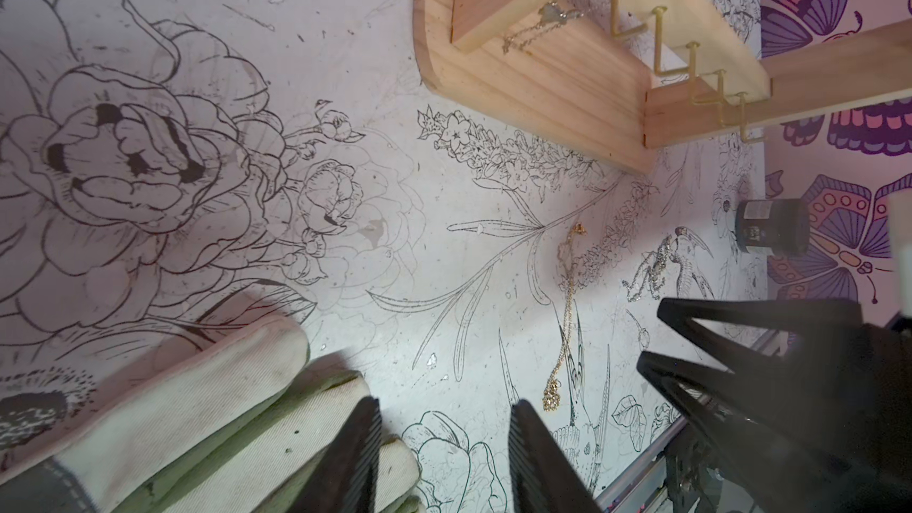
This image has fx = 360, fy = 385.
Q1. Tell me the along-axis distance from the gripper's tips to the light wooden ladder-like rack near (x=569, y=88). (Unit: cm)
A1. 19.9

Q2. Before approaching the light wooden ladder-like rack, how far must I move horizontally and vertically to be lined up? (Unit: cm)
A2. right: 8.5; up: 5.0

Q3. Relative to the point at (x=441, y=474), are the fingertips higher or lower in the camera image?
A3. higher

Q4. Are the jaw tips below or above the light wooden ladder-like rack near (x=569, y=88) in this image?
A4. below

